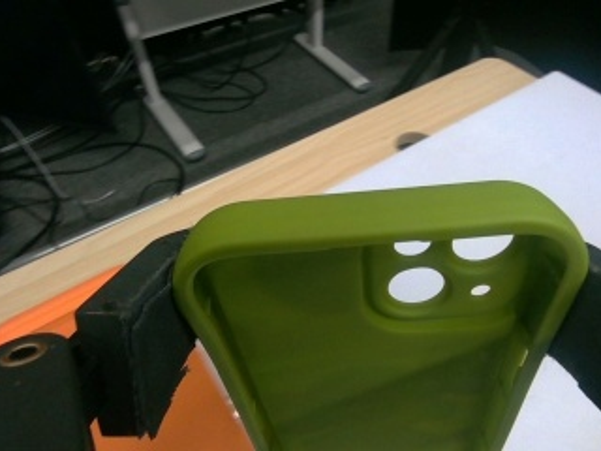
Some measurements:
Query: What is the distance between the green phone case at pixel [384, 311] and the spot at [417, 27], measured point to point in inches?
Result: approximately 62.7 inches
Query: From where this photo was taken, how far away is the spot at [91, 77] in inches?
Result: approximately 47.7 inches
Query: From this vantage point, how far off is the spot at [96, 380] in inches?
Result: approximately 2.7 inches
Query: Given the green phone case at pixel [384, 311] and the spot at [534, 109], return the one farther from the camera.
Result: the spot at [534, 109]
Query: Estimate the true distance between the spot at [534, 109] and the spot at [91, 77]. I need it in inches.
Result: approximately 46.7 inches
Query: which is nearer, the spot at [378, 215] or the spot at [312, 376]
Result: the spot at [378, 215]
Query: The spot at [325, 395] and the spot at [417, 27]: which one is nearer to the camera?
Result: the spot at [325, 395]
